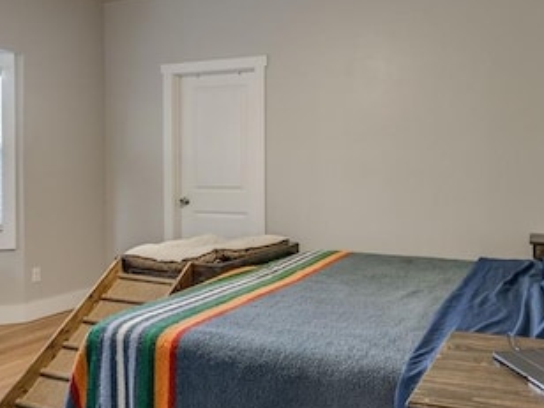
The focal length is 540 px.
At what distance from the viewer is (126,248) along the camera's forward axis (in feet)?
16.2

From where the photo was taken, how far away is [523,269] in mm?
2609

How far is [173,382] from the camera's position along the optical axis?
6.05 ft

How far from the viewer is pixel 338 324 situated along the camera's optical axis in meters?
1.97

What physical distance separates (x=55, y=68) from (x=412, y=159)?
2.96m

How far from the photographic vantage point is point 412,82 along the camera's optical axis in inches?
145

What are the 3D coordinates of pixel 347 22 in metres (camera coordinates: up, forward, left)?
(1.35, 3.87, -0.56)

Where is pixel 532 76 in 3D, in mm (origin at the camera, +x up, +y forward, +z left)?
(833, 3329, -1709)

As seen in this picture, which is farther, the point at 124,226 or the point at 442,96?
the point at 124,226

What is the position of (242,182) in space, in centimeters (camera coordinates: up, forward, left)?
(18, 442, 22)

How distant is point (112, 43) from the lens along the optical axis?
4886 mm

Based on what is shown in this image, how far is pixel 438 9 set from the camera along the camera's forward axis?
3560 mm

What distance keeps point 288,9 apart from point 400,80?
106cm

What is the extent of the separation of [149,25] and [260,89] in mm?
1242

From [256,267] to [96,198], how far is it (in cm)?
222

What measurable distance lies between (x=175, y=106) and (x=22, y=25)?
1274mm

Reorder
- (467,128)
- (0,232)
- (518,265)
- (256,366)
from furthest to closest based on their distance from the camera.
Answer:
1. (0,232)
2. (467,128)
3. (518,265)
4. (256,366)

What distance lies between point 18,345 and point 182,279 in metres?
1.58

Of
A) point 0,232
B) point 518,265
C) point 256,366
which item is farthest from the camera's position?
point 0,232

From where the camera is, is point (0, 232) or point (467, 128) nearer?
point (467, 128)

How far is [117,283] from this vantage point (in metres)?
3.16

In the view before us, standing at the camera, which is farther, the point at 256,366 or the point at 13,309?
the point at 13,309

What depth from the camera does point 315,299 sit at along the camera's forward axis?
234 cm
